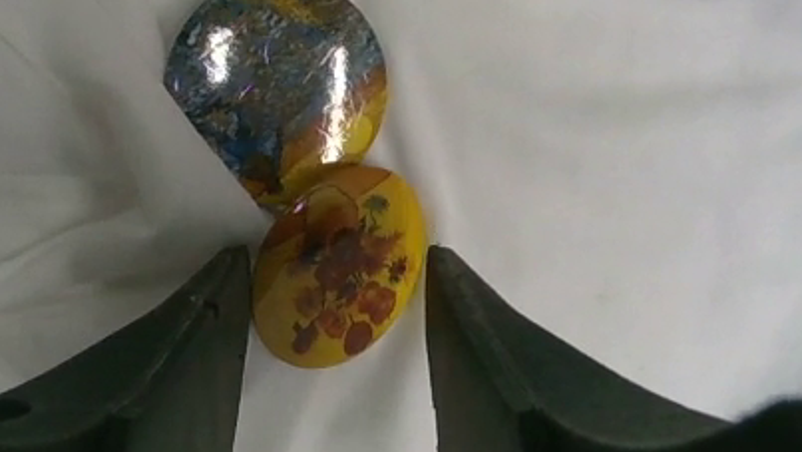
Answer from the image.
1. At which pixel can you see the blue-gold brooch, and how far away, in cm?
column 277, row 76, 14.5 cm
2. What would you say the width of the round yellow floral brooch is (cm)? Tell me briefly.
About 4.3 cm across.
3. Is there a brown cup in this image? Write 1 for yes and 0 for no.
0
